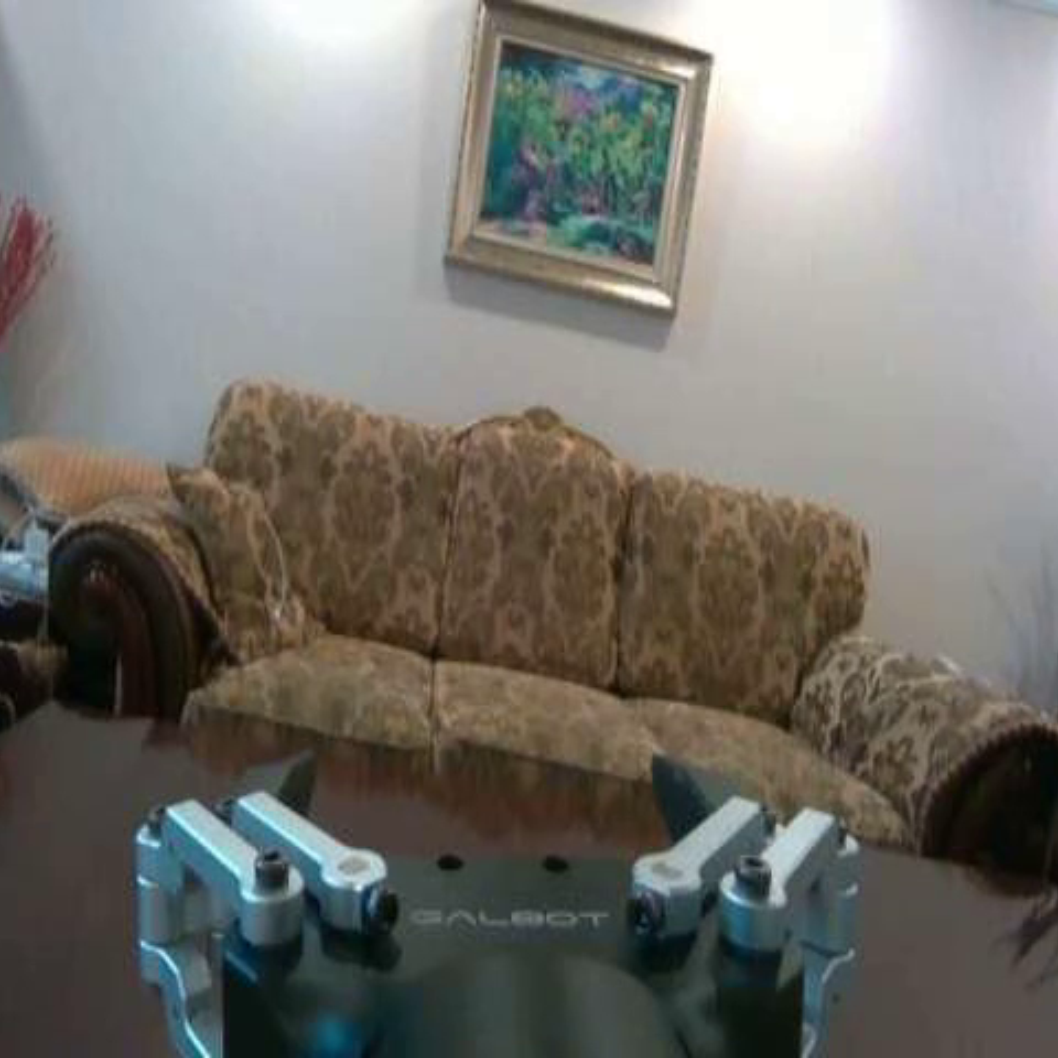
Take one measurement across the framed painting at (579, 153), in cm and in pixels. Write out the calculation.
Real size: about 75.9 cm
Edges: (464, 135), (695, 173)
Apparent size = sqrt((695 - 464)^2 + (173 - 135)^2) = 234 px
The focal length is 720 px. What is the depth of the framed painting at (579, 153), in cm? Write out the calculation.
Distance = focal length * real size / apparent size = 720 * 75.9 / 234 = 233.5 cm
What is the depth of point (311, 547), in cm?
201.7
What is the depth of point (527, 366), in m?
2.369
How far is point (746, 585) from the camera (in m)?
2.073
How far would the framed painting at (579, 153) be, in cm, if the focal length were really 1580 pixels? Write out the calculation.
Distance = focal length * real size / apparent size = 1580 * 75.9 / 234 = 512.5 cm
